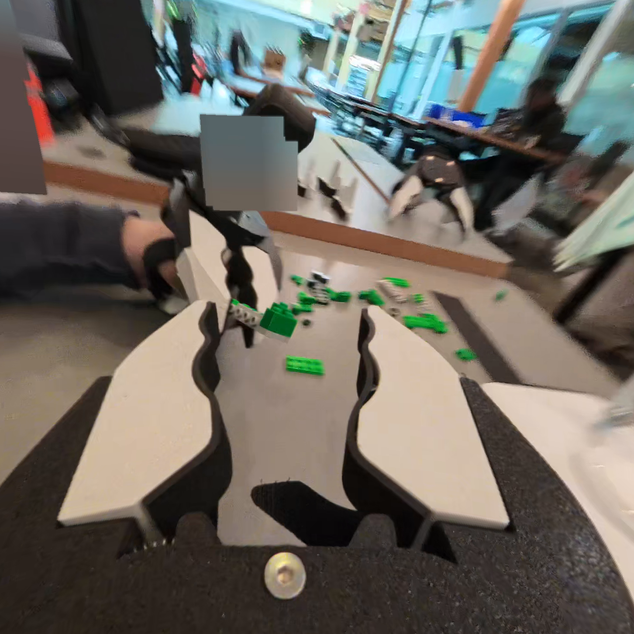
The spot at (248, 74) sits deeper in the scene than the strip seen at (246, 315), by 3.31 m.
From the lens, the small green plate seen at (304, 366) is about 0.29 m away.
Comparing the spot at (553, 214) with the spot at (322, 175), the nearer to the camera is the spot at (322, 175).
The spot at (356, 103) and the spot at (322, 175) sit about 4.91 m from each other.
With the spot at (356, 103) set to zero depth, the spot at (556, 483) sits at -4.89 m.
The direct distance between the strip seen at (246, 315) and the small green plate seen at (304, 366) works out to 0.12 m.
